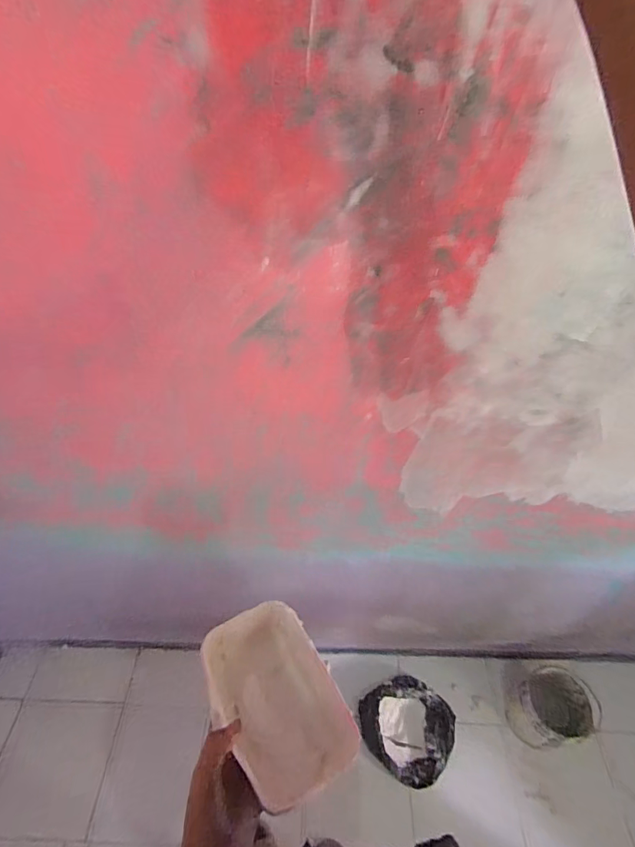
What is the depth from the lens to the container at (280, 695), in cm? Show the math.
Opposite edges: (227, 620), (322, 788)
Physical size across the line of sight ~ 22.1 cm
Size in the image = sqrt((322 - 227)**2 + (788 - 620)**2) = 193 px
Focal length ~ 430 px
Distance from the camera = focal length * physical size / size in the image = 430 * 22.1 / 193 = 49.2 cm
